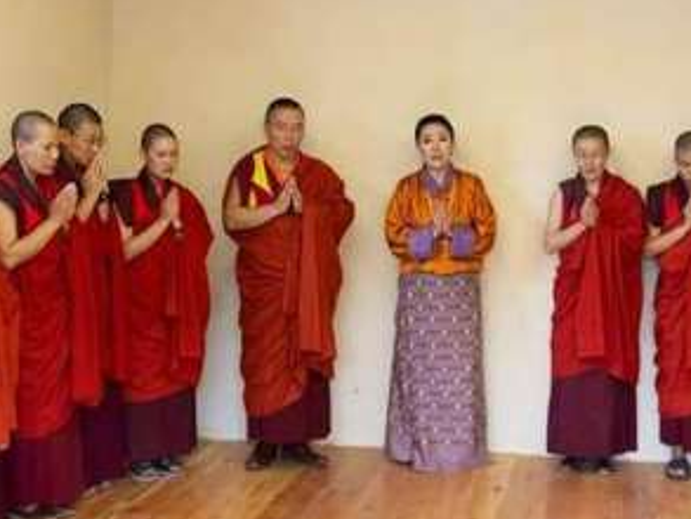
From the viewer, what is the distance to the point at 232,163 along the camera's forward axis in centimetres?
643

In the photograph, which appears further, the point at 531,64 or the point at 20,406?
the point at 531,64

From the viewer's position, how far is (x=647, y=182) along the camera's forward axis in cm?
599

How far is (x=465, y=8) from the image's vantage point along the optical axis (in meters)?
6.14

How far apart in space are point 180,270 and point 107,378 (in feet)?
1.82

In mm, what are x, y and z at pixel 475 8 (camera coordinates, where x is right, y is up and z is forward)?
(615, 1186, 6127)

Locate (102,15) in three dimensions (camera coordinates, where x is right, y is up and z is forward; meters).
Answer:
(-1.16, 1.18, 6.40)

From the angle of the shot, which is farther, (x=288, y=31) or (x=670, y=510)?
(x=288, y=31)

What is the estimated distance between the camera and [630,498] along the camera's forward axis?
208 inches

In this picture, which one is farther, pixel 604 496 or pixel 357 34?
pixel 357 34

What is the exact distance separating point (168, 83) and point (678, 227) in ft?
8.46

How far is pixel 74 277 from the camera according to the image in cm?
499

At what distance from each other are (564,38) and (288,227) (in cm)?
159

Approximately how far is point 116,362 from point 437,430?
1.47 meters

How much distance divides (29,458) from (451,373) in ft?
6.26

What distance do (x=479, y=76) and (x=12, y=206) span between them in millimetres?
2410

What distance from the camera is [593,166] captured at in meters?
5.62

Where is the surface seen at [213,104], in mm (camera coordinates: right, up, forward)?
(-639, 753, 6420)

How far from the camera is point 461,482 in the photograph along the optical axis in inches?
220

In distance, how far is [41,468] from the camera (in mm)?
4844

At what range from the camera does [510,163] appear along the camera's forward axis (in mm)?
6113
